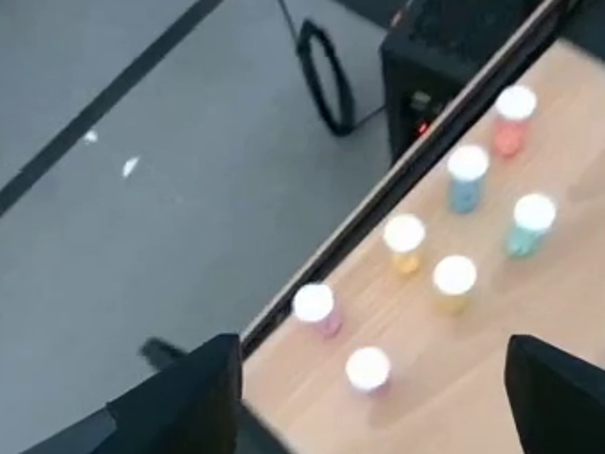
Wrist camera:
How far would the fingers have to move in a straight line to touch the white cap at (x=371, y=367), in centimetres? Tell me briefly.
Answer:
About 26.4 centimetres.
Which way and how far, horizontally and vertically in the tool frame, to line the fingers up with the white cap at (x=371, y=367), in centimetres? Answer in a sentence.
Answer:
You'd move 2.1 centimetres right and 13.0 centimetres down.
